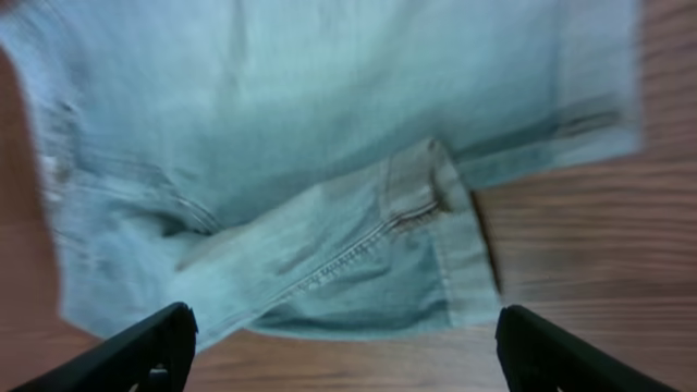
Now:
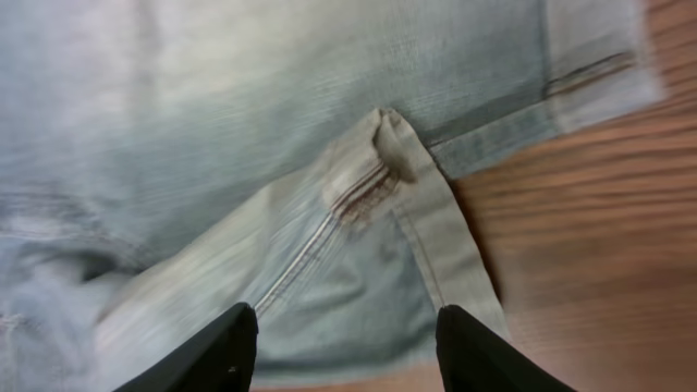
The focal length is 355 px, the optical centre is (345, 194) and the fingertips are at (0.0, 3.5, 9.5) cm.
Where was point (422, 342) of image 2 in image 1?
[431, 316]
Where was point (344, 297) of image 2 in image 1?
[371, 274]
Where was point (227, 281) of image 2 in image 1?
[282, 253]
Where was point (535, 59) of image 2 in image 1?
[545, 106]
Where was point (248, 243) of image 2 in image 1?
[303, 226]
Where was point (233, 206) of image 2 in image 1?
[290, 193]
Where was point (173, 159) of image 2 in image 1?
[245, 147]
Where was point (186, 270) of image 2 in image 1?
[250, 241]
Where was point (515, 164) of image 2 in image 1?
[523, 184]
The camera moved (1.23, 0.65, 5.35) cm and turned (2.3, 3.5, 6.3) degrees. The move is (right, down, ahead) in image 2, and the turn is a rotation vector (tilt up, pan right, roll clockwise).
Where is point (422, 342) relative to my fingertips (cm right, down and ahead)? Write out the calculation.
Same point in image 1: (431, 316)
Lens distortion: small
Without the rotation = (431, 316) rotated by (-2.3, -3.5, -6.3) degrees = (423, 321)
Parallax in y = 321 − 342 = -21 px
Pixels from centre = 321 − 194 = 127 px
Depth = (focal length × move down − pixels from centre × move ahead) ÷ parallax = (355 × 0.65 − 127 × 5.35) ÷ (-21) = (230.75 − 679.45) ÷ (-21) = -448.7 ÷ (-21) = 21.4 cm
Right of the camera = (x − centre x) × depth ÷ focal length = (422 − 345) × 21.4 ÷ 355 = 4.6 cm
Down from the camera = (y − centre y) × depth ÷ focal length = (342 − 194) × 21.4 ÷ 355 = 8.9 cm
From the fingertips = (right, down, depth) − fingertips = (4.6, 8.9, 21.4) − (0.0, 3.5, 9.5) = (4.6, 5.4, 11.9) cm
Between the fingers? no
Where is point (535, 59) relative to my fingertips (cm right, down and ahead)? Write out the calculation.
Same point in image 1: (545, 106)
Lens distortion: small
Without the rotation = (545, 106) rotated by (-2.3, -3.5, -6.3) degrees = (506, 104)
Parallax in y = 104 − 59 = 45 px
Pixels from centre = 104 − 194 = -90 px
Depth = (focal length × move down − pixels from centre × move ahead) ÷ parallax = (355 × 0.65 − (-90) × 5.35) ÷ 45 = (230.75 − (-481.5)) ÷ 45 = 712.25 ÷ 45 = 15.8 cm
Right of the camera ≈ 8.6 cm
Down from the camera ≈ -6.1 cm
From the fingertips = (right, down, depth) − fingertips = (8.6, -6.1, 15.8) − (0.0, 3.5, 9.5) = (8.6, -9.6, 6.3) cm
Between the fingers? no
